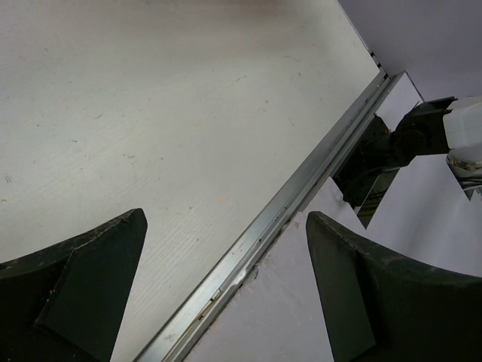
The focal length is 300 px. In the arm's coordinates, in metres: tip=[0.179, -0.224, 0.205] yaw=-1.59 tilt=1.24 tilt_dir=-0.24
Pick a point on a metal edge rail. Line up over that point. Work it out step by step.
Metal edge rail: at (183, 331)
Going straight down, the gripper lands at: (135, 244)
Gap right in the picture ≈ 0.059 m
Gap up in the picture ≈ -0.087 m
Picture right, in the arm's axes = (cos(yaw), sin(yaw)) = (cos(-1.59), sin(-1.59)) = (-0.019, -1.000)
Picture up, in the arm's axes = (-sin(yaw), cos(yaw)) = (1.000, -0.019)
Move = gap right × picture right + gap up × picture up = 0.059 × (-0.019, -1.000) + (-0.087) × (1.000, -0.019) = (-0.088, -0.057) m
New position = tip + move = (0.179, -0.224) + (-0.088, -0.057) = (0.091, -0.281) m
Distance to move = √((-0.088)² + (-0.057)²) = 0.105 m
Already lined up (within 0.02 m)? 0.105 ≥ 0.02, so no
